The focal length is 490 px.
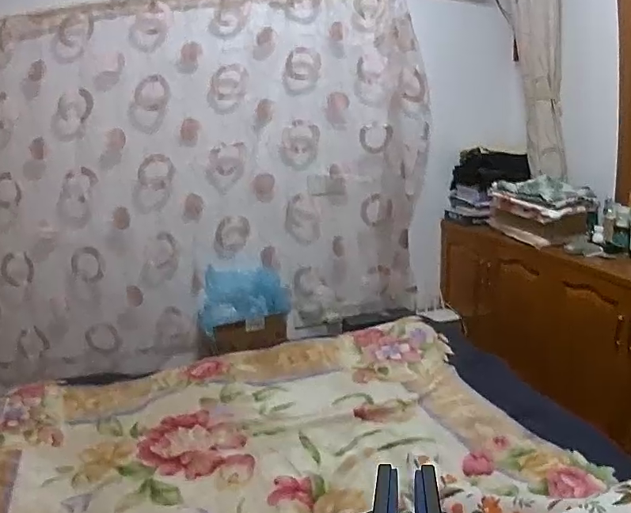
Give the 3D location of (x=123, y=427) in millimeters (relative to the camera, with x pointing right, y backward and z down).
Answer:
(-502, -1119, 403)

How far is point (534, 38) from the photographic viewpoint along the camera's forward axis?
1917mm

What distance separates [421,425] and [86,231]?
1527mm

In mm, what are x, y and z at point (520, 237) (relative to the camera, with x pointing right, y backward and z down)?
(801, -1815, -94)

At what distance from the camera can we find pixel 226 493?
84.9cm

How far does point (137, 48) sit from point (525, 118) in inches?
71.47

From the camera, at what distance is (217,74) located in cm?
191.4

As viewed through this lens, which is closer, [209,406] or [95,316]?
[209,406]

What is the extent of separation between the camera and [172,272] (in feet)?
6.610

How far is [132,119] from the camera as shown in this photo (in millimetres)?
1840

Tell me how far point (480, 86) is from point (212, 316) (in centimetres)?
166.1

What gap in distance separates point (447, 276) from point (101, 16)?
2.016m

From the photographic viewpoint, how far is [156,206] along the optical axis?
1941 mm

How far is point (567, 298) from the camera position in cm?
156.4

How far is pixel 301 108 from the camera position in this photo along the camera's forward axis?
2043 mm

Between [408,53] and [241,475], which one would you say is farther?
[408,53]

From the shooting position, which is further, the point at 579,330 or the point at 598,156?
the point at 598,156

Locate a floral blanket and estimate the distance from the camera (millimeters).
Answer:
(218, 422), 1114 millimeters
